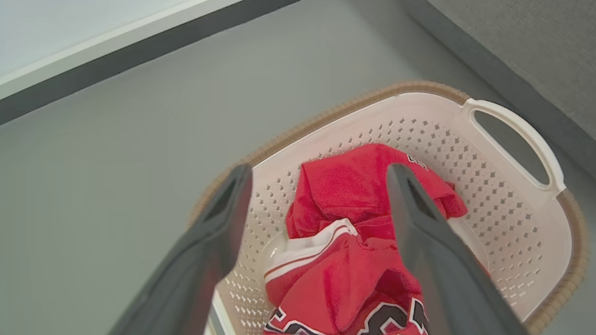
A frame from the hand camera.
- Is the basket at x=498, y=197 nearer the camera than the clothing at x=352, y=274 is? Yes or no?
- No
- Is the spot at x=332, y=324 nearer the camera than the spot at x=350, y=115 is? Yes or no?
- Yes
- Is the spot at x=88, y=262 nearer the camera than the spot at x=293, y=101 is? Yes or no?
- Yes
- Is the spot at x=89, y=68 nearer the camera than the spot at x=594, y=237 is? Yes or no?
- No
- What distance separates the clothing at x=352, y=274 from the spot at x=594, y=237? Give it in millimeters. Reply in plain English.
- The estimated distance from the spot at x=594, y=237 to the clothing at x=352, y=274 is 342 mm.
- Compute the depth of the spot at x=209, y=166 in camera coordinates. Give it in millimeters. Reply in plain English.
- Along the camera's viewing axis, the spot at x=209, y=166 is 474 mm out.
